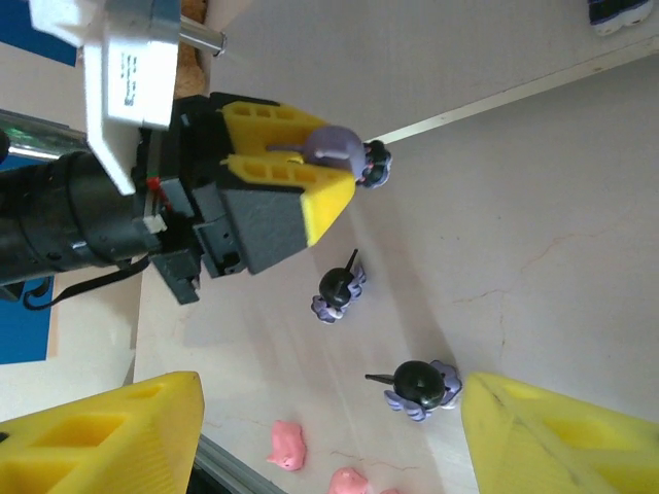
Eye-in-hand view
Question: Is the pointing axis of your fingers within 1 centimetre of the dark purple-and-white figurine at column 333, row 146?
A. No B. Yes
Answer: A. No

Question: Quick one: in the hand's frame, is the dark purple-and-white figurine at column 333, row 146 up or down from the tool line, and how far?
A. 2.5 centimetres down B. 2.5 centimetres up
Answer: B. 2.5 centimetres up

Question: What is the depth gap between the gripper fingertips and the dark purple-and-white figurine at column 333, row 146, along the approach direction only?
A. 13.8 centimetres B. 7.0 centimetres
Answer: A. 13.8 centimetres

